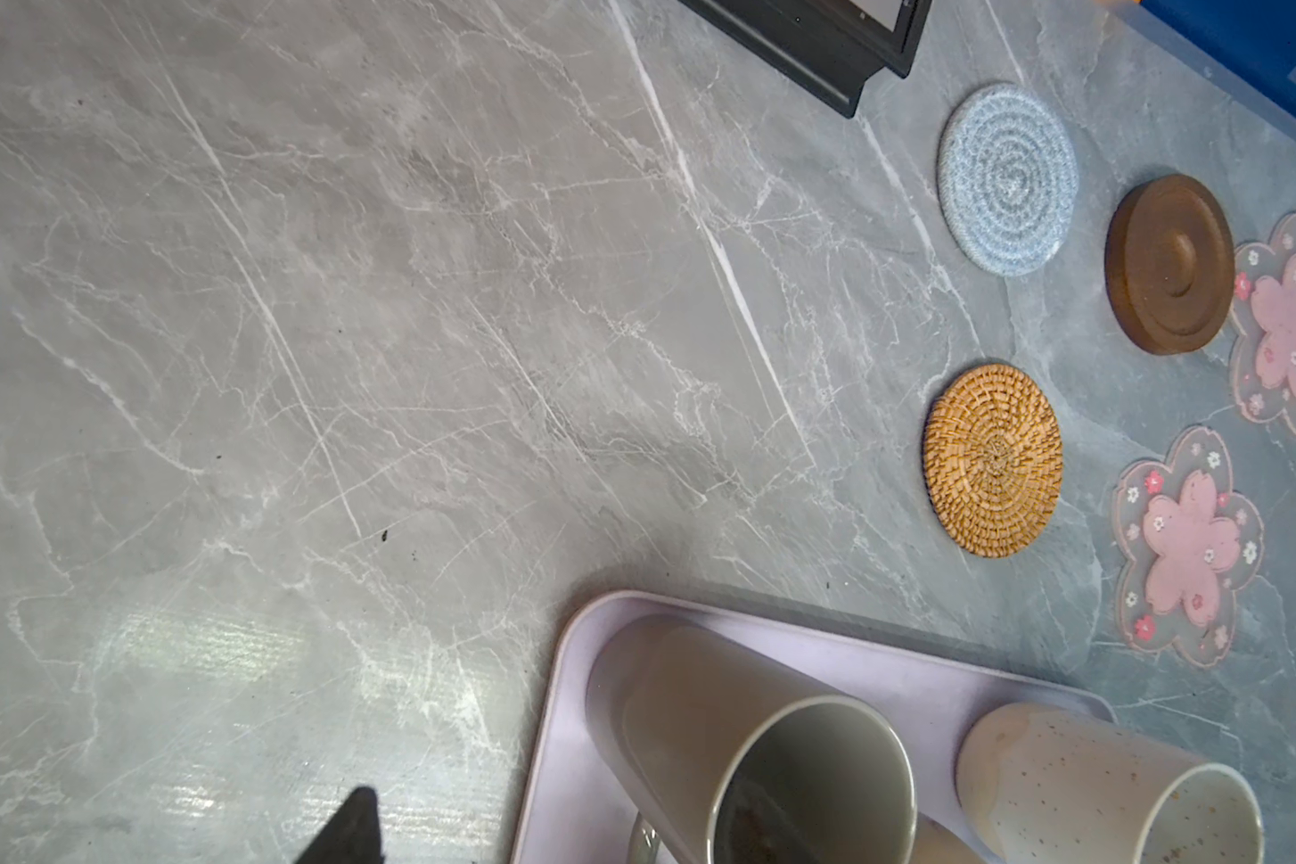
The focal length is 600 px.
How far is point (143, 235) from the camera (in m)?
0.237
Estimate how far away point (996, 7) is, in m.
0.363
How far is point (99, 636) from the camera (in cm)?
23.5
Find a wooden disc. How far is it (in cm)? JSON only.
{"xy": [1168, 238], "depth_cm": 39.6}
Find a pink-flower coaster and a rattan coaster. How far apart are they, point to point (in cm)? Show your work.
Pink-flower coaster: pixel (1186, 528), depth ≈ 41.2 cm
Rattan coaster: pixel (990, 439), depth ≈ 35.7 cm
Gap across the image ≈ 18.3 cm
Depth gap = 41.2 - 35.7 = 5.5 cm
Straight-line distance = sqrt(gap across the image^2 + depth gap^2) = sqrt(18.3^2 + 5.5^2) = 19.1 cm
